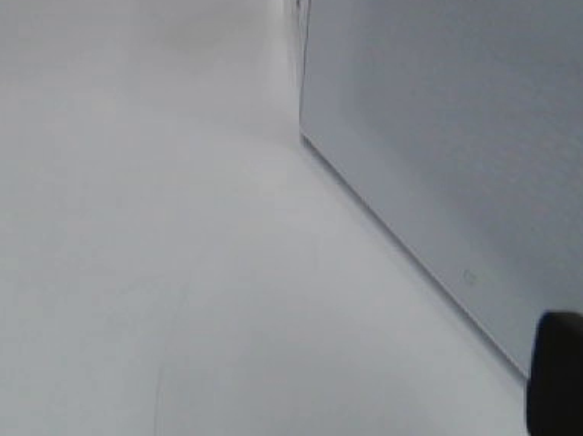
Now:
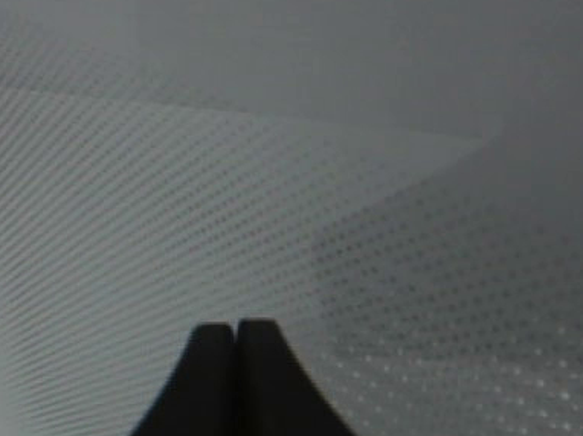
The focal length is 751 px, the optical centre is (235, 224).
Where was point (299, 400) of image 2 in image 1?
on the gripper
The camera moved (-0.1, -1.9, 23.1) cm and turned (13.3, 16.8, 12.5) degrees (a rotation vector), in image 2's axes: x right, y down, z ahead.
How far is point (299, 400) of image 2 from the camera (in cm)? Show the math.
Same point in image 1: it moves with the camera, so can't triangulate
Depth ≈ 9.2 cm
